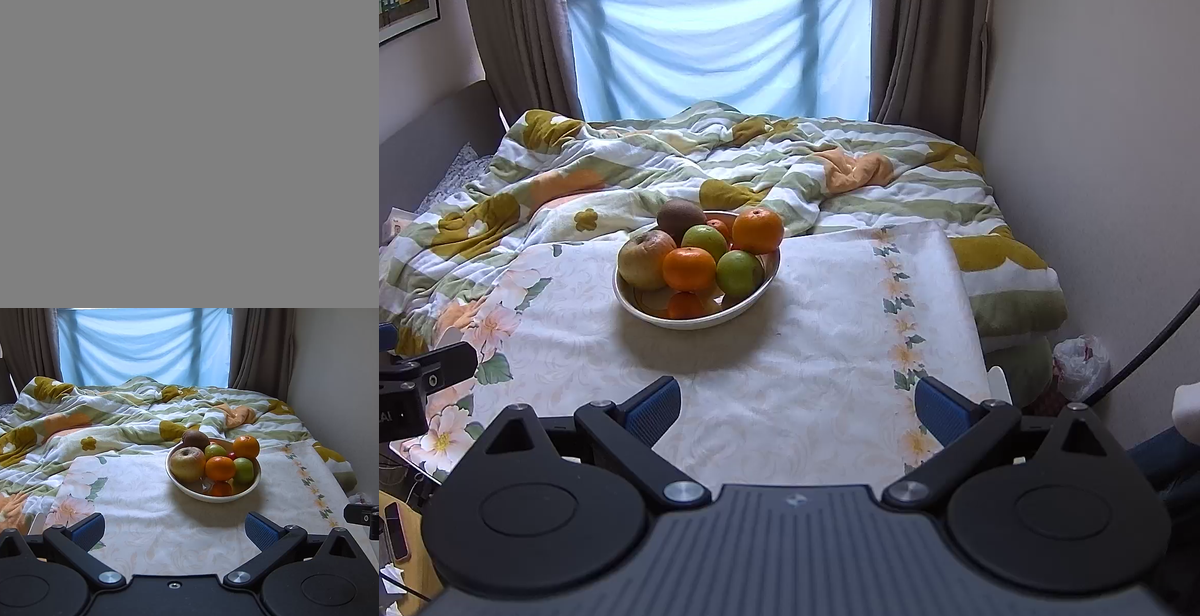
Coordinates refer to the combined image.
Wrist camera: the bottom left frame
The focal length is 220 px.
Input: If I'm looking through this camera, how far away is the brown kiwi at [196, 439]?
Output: 18.1 inches.
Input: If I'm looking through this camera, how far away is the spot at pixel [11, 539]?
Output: 2.7 inches.
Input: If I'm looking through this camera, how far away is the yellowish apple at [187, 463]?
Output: 15.5 inches.
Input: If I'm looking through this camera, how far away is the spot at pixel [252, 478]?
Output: 16.4 inches.
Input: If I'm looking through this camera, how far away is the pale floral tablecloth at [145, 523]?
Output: 13.9 inches.
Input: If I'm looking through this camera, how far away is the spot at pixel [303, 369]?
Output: 46.1 inches.
